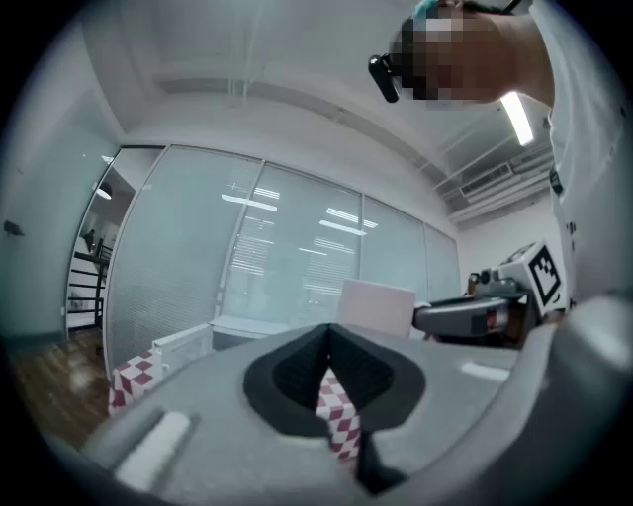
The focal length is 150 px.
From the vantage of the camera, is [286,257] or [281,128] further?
[281,128]

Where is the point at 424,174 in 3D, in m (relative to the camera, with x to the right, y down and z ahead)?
(2.161, -1.587, 2.470)

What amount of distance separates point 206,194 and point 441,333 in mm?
1665

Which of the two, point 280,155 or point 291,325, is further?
point 280,155

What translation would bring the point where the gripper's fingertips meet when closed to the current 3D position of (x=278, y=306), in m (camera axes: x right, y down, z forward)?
(-0.332, 0.389, 1.025)

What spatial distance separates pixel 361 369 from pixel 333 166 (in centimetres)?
199.3

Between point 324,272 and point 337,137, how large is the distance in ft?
6.426

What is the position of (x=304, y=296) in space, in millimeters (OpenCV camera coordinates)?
(-124, 382, 1227)

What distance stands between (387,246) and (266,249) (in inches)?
52.58

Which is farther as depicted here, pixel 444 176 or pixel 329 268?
pixel 444 176

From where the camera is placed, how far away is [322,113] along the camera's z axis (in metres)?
1.881

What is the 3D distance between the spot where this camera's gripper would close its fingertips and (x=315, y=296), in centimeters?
119.7

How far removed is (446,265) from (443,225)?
0.759 meters

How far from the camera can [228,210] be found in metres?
1.175

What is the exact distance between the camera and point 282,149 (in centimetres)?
152.8

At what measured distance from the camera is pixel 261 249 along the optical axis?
1.199 m

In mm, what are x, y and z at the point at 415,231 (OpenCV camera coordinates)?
(1410, -294, 1940)

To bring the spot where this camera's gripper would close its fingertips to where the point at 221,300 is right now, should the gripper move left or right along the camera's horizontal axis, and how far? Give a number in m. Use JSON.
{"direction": "left", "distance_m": 0.750}

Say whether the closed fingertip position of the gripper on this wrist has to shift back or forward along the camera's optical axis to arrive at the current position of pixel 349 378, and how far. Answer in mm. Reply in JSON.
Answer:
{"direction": "back", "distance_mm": 36}

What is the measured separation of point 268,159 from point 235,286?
4.329 feet

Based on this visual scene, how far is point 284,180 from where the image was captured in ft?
4.708

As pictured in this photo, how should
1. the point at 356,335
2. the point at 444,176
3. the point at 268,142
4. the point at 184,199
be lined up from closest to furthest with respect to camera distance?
1. the point at 356,335
2. the point at 184,199
3. the point at 268,142
4. the point at 444,176

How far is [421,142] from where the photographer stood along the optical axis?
5.766ft

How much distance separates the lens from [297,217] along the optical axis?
138.2cm

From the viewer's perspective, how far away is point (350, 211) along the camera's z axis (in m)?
1.624

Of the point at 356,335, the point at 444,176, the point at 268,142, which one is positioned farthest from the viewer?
the point at 444,176

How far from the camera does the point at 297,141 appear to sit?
63.98 inches
